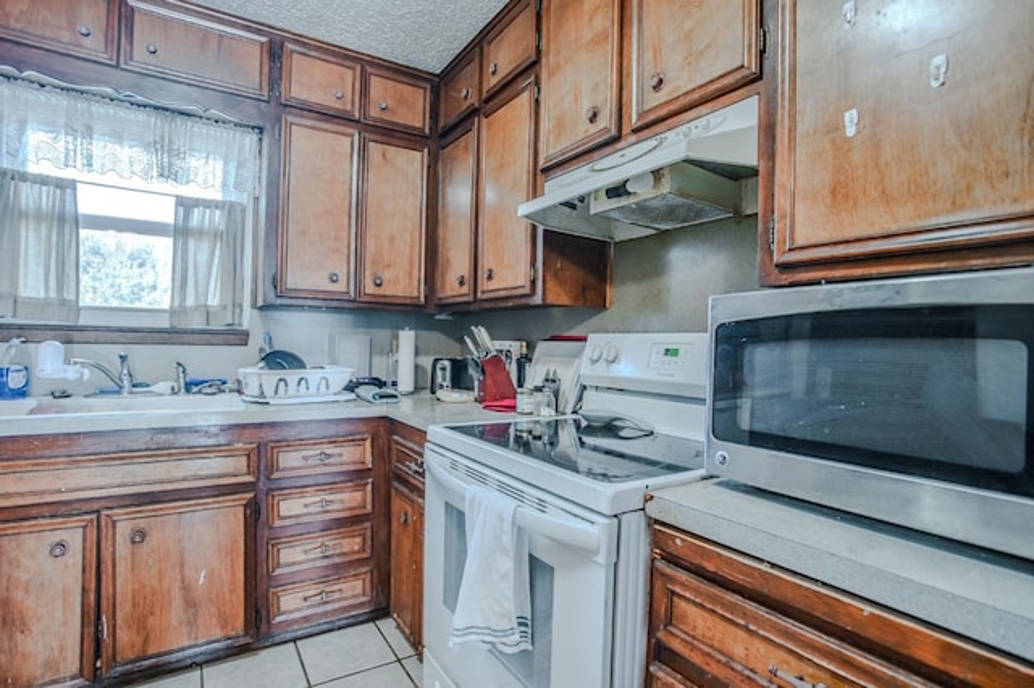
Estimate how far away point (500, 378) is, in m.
2.135
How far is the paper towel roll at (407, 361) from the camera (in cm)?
248.0
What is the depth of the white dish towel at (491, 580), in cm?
113.7
